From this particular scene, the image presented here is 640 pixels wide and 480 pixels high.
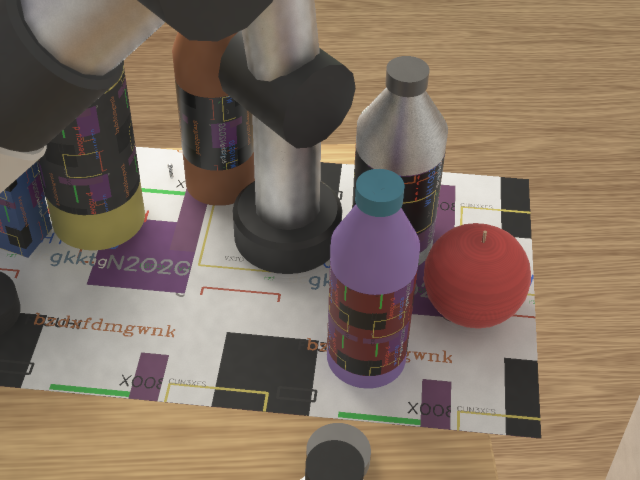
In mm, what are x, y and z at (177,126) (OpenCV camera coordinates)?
(-305, -243, 2259)

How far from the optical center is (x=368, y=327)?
70.7 cm

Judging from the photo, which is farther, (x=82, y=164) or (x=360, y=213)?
(x=82, y=164)

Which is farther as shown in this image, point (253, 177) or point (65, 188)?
point (253, 177)

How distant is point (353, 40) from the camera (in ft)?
8.149

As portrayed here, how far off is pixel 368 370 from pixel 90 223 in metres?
0.251

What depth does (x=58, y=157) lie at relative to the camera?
775mm

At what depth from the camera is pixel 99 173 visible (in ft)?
2.590

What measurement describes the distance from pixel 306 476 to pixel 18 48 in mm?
250

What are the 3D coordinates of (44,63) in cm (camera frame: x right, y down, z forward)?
(-11.4, -7.3, 43.7)

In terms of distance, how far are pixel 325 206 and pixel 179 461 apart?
23.6 centimetres

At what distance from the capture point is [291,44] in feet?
2.254

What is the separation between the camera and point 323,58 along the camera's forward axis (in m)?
0.713

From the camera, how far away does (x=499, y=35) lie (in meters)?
2.508

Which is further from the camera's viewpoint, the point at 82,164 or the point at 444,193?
the point at 444,193

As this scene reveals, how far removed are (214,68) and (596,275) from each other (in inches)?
53.44

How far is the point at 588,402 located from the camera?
1.785m

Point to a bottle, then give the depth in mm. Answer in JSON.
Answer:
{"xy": [406, 143], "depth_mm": 745}
